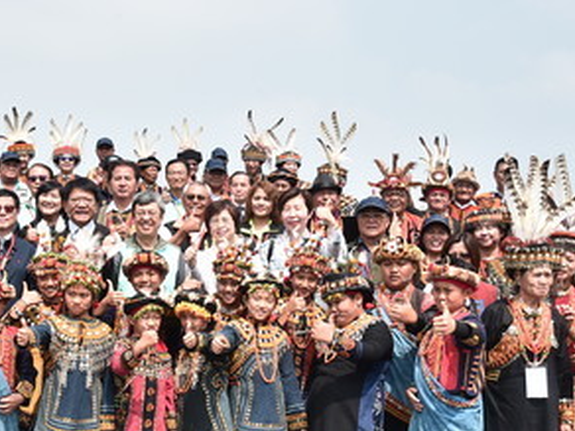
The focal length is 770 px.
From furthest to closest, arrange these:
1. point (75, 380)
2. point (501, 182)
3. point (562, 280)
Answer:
1. point (501, 182)
2. point (562, 280)
3. point (75, 380)

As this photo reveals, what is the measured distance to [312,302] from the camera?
5.63 meters

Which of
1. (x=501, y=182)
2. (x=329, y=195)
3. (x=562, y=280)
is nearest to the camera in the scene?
(x=562, y=280)

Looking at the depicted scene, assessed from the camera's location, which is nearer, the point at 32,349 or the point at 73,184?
the point at 32,349

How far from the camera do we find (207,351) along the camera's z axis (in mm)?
5005

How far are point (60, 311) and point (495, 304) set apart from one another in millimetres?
2967

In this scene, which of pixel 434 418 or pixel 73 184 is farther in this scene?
pixel 73 184

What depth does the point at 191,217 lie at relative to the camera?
21.8 ft

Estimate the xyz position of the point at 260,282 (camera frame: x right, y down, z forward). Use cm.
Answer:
(-18, 45, 518)

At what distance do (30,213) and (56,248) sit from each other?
5.66 ft

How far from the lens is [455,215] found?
8.94 m

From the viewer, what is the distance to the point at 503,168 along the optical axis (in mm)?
10094

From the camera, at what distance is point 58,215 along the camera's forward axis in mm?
6786

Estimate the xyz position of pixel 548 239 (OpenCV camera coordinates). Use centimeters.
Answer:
(182, 17, 570)

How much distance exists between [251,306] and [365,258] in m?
1.54

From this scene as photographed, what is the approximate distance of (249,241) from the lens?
6.55 meters

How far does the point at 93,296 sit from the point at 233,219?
5.54 ft

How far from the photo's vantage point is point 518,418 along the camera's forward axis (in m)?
5.28

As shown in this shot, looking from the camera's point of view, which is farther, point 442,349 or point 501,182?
point 501,182

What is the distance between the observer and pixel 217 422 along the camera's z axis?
16.7 feet

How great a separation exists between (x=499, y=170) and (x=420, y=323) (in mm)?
5530

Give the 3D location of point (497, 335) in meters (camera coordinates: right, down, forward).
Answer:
(1.38, 0.80, 5.31)

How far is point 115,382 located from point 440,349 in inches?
85.7
